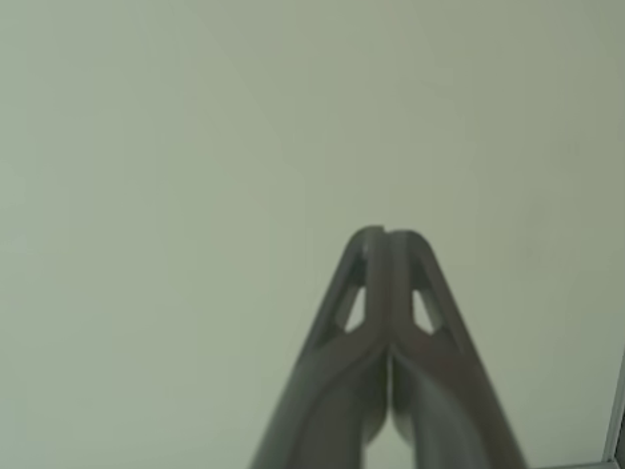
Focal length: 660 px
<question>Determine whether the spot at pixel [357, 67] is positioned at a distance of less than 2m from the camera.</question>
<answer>yes</answer>
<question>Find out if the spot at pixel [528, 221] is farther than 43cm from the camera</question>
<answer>yes</answer>
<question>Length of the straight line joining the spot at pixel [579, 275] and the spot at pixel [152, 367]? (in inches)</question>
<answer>24.4in</answer>
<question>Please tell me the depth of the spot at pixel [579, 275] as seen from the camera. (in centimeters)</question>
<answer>88.8cm</answer>
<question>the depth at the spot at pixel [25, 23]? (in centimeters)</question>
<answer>72.2cm</answer>
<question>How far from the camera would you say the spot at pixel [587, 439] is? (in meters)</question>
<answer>1.055m</answer>
